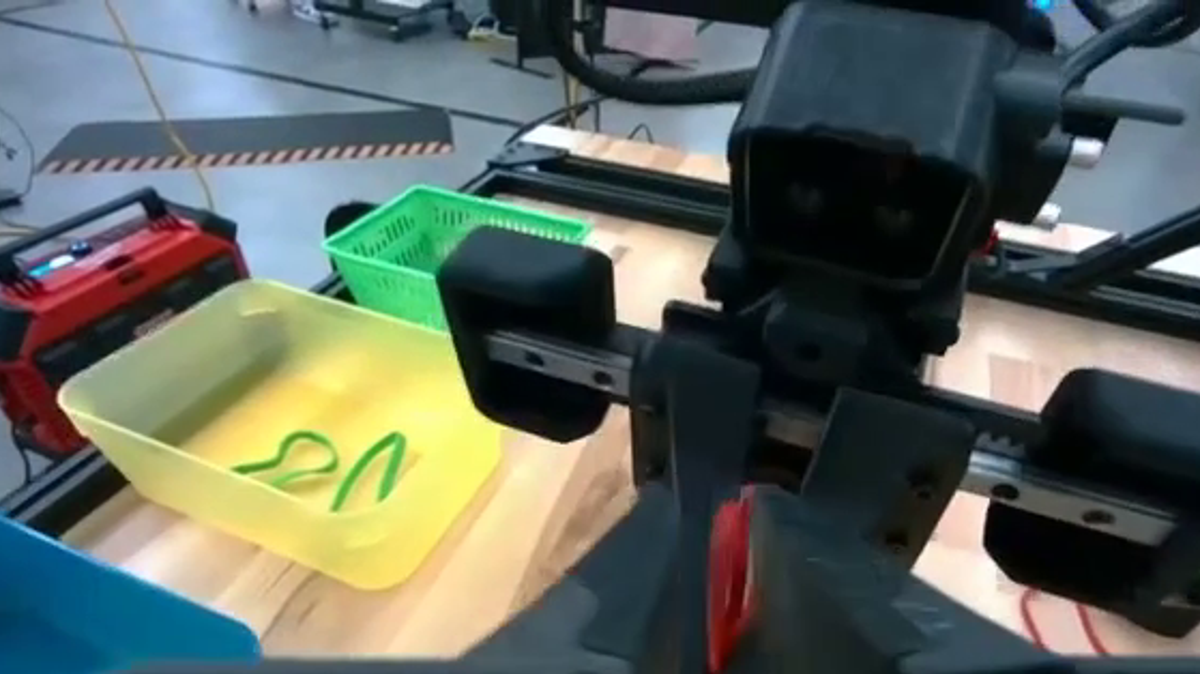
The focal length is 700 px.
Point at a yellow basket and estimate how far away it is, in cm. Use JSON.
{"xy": [275, 363], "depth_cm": 43.1}
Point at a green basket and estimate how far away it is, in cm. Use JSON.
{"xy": [391, 277], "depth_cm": 45.0}
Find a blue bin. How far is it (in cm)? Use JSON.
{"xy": [67, 621], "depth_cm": 29.4}
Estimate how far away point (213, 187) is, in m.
2.448
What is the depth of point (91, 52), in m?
3.415
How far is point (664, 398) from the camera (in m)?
0.156
